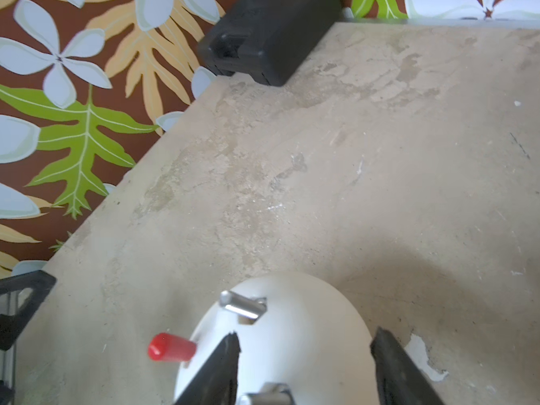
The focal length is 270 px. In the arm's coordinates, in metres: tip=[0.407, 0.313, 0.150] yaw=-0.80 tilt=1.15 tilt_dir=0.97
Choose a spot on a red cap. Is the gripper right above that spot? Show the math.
Red cap: at (179, 353)
Spot straight below the gripper: (342, 364)
Gap right in the picture ≈ -0.074 m
Gap up in the picture ≈ 0.005 m
Picture right, in the arm's axes = (cos(yaw), sin(yaw)) = (cos(-0.80), sin(-0.80)) = (0.697, -0.717)
Picture up, in the arm's axes = (-sin(yaw), cos(yaw)) = (0.717, 0.697)
Move = gap right · picture right + gap up · picture up = -0.074 · (0.697, -0.717) + 0.005 · (0.717, 0.697) = (-0.048, 0.057) m
New position = tip + move = (0.407, 0.313) + (-0.048, 0.057) = (0.359, 0.370) m
Distance to move = √((-0.048)² + 0.057²) = 0.075 m
Lined up (within 0.02 m)? 0.075 ≥ 0.02, so no
